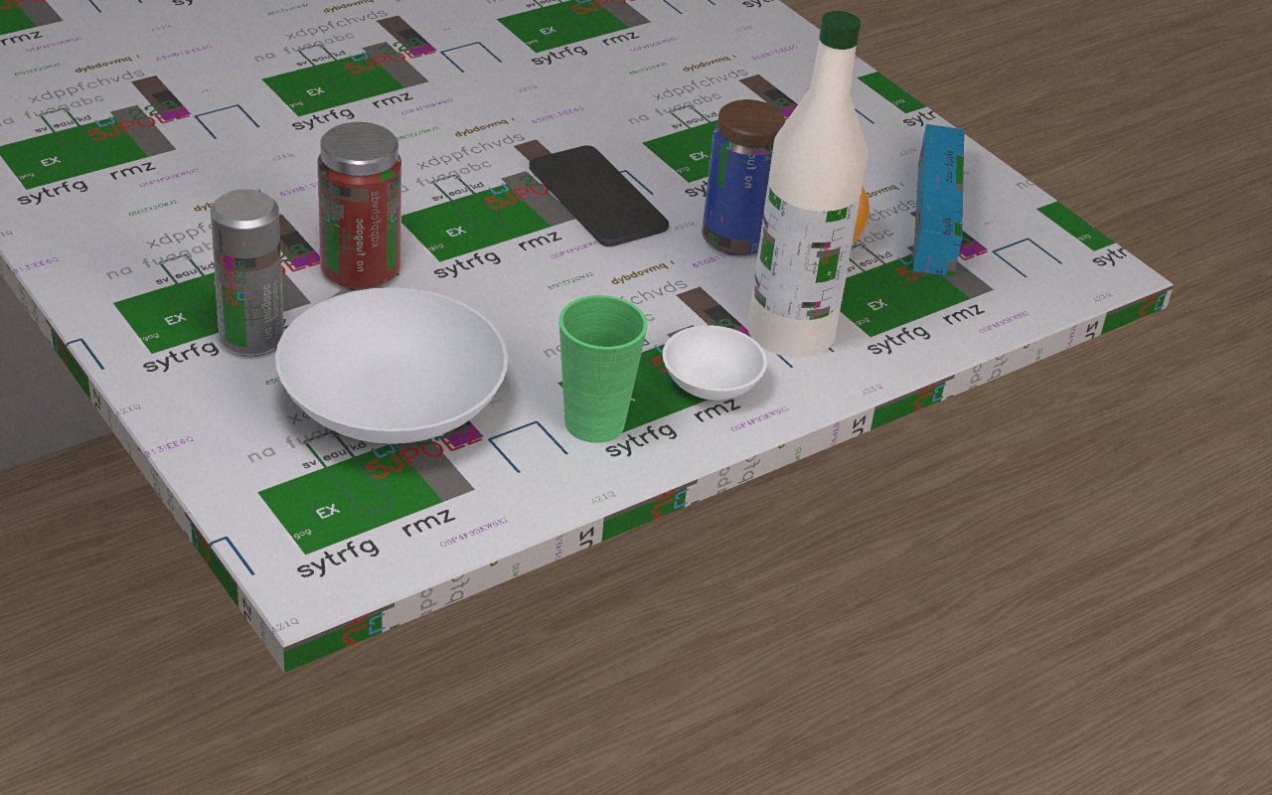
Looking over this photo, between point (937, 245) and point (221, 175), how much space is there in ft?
2.16

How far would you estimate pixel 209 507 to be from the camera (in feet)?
4.92

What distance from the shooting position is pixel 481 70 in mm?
2024

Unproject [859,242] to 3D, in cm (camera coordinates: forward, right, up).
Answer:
(183.8, 20.5, 14.2)

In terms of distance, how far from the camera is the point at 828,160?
1.58 m

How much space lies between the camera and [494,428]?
159.6 cm

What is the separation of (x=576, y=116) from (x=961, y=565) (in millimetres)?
871

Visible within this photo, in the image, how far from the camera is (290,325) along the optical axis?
1.60m

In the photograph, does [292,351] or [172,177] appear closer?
[292,351]

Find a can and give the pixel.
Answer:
(247,271)

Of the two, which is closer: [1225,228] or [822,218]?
[822,218]

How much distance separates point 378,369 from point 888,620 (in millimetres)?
995

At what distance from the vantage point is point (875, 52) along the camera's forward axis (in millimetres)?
3514

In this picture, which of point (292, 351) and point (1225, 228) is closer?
point (292, 351)

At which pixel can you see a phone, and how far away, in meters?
(598, 196), 1.849 meters

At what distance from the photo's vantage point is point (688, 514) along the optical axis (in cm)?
255.2

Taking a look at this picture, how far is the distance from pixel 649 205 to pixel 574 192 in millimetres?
70

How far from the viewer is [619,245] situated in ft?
5.92

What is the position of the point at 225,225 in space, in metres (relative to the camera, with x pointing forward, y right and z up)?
(1.558, -0.320, 0.134)
